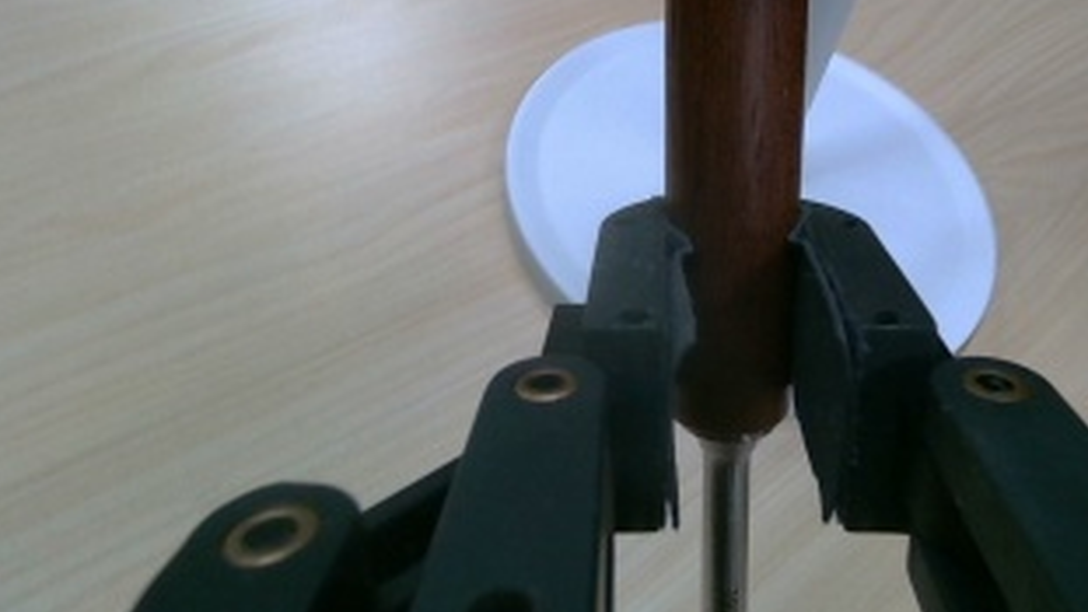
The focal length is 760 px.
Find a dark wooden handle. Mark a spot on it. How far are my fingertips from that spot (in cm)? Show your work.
Where the fingertips would meet: pixel (722, 267), depth: about 11.4 cm
Dark wooden handle: pixel (732, 113), depth: about 8.8 cm
Ahead = object depth - fingertip depth = 8.8 - 11.4 = -2.6 cm
Right of the fingertips: about -0.1 cm
Down from the fingertips: about -2.0 cm
Straight-line distance = sqrt(ahead^2 + right^2 + down^2) = sqrt((-2.6)^2 + (-0.1)^2 + (-2.0)^2) = 3.3 cm
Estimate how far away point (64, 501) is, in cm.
20.6
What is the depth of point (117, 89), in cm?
30.1
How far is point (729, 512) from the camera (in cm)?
9.3
